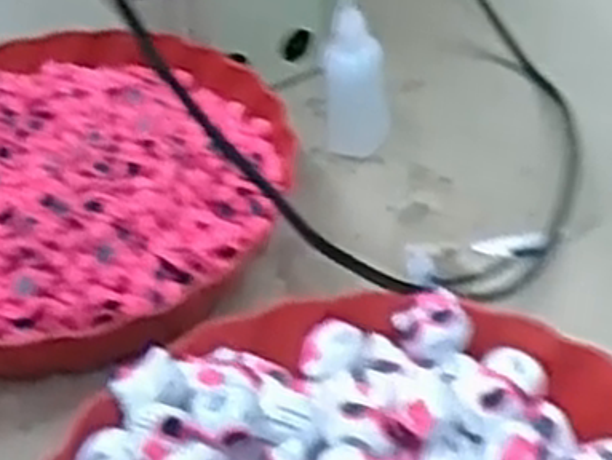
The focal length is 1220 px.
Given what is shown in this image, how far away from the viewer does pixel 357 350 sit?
503 millimetres

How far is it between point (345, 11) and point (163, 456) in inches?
11.18

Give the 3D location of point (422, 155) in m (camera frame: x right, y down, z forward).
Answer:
(0.064, -0.041, 0.684)

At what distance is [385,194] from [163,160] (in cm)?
13.3

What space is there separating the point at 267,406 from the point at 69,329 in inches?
4.48

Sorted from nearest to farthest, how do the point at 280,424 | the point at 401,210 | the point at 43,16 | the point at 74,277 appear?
1. the point at 280,424
2. the point at 74,277
3. the point at 401,210
4. the point at 43,16

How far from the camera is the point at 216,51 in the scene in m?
0.67

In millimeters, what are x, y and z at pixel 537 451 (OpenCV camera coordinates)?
(81, 78, 445)

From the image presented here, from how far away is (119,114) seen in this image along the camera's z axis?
609 millimetres

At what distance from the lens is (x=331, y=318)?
1.664 feet

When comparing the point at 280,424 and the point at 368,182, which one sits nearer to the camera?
the point at 280,424

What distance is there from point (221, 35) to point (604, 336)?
275 mm

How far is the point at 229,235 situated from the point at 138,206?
46 millimetres

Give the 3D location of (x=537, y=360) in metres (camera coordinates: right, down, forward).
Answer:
(0.090, 0.050, 0.489)

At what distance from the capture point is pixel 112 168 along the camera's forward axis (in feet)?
1.87

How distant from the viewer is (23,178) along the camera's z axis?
57.4 cm

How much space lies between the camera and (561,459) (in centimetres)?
44.5

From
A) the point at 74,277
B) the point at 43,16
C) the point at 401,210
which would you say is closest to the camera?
the point at 74,277

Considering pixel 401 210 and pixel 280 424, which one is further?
pixel 401 210

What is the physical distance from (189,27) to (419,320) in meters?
0.26

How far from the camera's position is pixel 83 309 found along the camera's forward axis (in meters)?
0.53

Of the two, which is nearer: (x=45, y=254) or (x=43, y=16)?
(x=45, y=254)

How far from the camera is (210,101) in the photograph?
2.187 ft
